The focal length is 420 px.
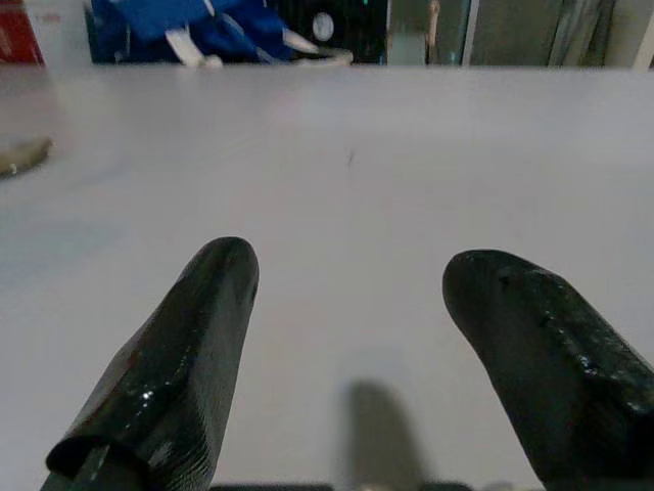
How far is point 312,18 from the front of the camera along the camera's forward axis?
3.016 feet

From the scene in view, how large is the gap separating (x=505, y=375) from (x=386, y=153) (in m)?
0.247

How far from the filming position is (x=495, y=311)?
0.270ft

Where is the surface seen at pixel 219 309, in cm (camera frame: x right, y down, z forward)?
(-1.9, 1.2, 7.3)

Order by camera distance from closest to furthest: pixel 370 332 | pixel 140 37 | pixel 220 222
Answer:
pixel 370 332
pixel 220 222
pixel 140 37

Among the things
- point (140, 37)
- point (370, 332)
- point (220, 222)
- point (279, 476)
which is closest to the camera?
point (279, 476)

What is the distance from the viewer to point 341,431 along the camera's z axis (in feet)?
0.377

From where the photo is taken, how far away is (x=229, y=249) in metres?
0.089

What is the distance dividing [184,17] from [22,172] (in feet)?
2.010

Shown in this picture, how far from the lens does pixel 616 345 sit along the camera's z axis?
0.063m

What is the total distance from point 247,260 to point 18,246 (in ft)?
0.564

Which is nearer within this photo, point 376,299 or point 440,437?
point 440,437

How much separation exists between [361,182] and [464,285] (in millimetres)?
177

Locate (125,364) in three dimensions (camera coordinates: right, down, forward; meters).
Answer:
(-0.030, 0.018, 0.061)

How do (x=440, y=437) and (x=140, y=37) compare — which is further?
(x=140, y=37)

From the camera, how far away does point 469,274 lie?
92 mm

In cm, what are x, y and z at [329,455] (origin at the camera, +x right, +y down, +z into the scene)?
(0.1, 5.6, 10.9)

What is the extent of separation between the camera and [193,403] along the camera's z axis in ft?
0.197

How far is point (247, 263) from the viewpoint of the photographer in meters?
0.095

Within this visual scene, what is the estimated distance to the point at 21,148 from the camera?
0.991 feet

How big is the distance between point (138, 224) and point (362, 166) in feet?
0.492

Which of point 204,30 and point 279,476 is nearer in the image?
point 279,476

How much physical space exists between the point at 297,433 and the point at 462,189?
0.612 ft
